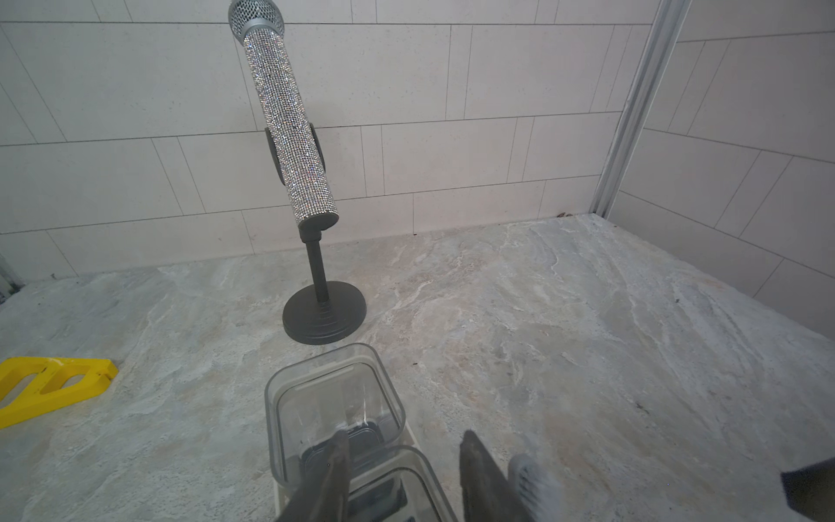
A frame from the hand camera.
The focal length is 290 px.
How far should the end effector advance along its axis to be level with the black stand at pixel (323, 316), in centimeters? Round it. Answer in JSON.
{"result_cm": 25}
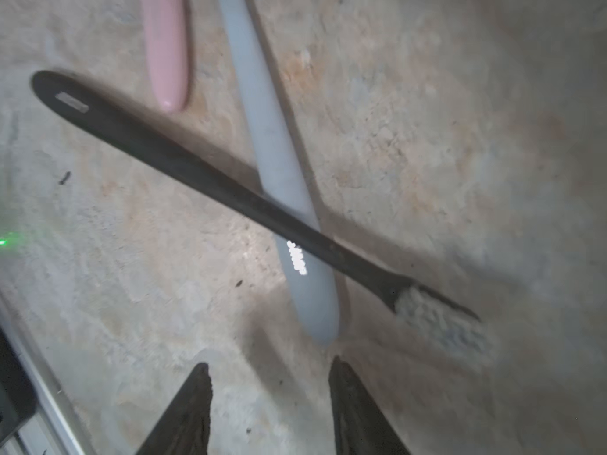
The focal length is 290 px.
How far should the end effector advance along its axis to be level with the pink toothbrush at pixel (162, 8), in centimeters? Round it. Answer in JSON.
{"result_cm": 6}
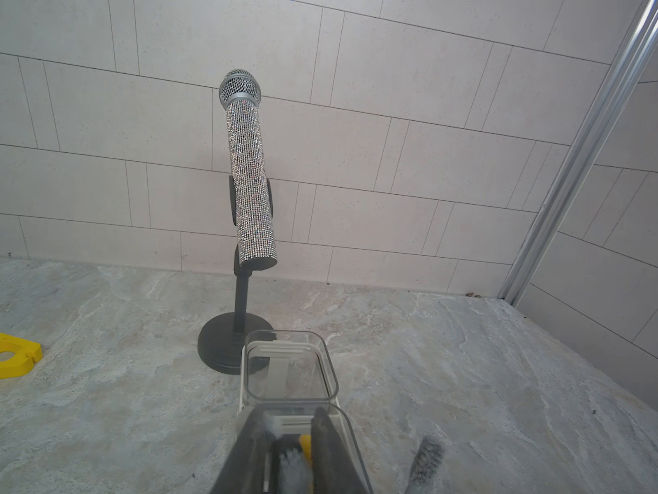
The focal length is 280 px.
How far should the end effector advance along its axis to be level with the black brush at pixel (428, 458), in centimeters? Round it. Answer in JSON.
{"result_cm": 11}
